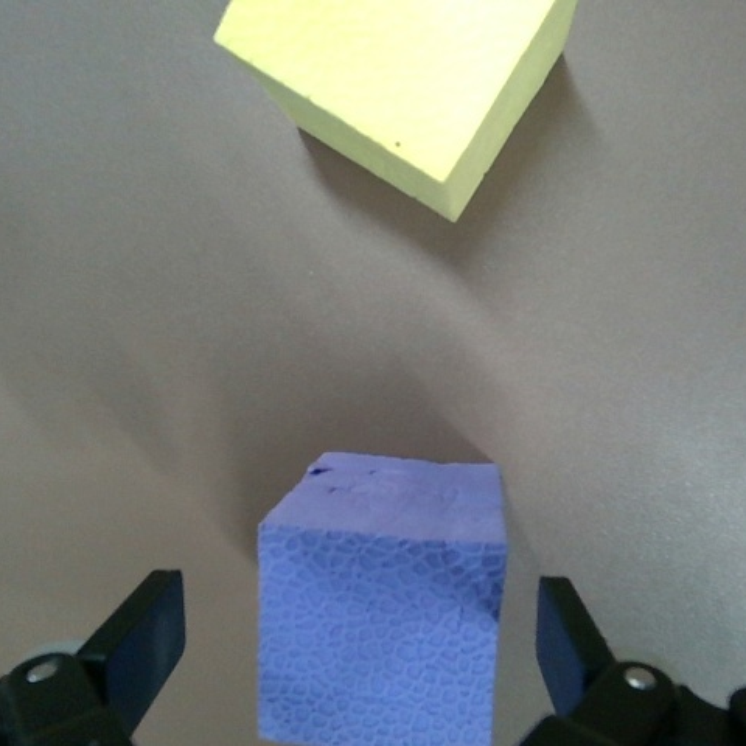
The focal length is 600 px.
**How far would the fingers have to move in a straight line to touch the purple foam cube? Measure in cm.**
3.2 cm

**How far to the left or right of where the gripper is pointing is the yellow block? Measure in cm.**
1.4 cm right

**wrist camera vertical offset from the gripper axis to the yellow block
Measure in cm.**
12.6 cm up

